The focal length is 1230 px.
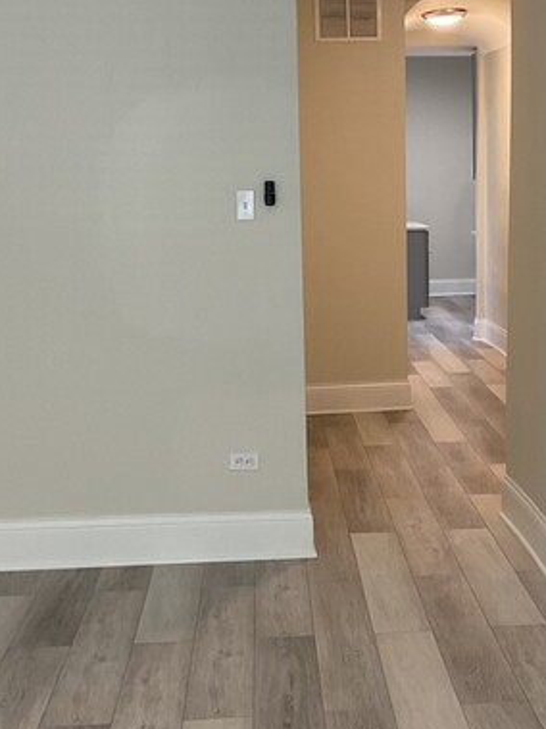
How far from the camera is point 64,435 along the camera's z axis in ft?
14.6

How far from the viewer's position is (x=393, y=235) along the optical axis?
6.87 m

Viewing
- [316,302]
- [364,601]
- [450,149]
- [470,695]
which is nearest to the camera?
[470,695]

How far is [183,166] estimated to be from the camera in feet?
14.1

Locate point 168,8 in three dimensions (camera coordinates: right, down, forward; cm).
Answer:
(-35, -120, 422)

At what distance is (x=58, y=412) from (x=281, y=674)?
1.44 meters

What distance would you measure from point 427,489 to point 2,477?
1.87 metres

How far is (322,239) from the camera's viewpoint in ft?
22.5

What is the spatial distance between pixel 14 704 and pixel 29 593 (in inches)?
36.1

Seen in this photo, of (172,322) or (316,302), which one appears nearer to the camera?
(172,322)

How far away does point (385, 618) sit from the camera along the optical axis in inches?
150

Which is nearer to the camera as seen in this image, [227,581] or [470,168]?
[227,581]

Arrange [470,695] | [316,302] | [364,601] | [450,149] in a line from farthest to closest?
1. [450,149]
2. [316,302]
3. [364,601]
4. [470,695]

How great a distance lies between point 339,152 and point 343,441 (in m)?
1.62

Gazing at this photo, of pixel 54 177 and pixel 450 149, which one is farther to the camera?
pixel 450 149

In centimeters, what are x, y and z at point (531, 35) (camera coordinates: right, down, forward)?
(90, -114, 422)

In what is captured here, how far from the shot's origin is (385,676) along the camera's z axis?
337 centimetres

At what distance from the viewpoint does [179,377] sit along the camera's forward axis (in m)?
4.42

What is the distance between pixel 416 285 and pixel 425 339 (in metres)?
1.18

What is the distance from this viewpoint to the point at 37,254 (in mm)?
4341

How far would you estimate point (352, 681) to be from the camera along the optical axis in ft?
11.0

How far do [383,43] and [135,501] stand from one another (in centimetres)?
332

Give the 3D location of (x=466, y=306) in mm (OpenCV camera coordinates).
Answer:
(1932, -576, 12173)
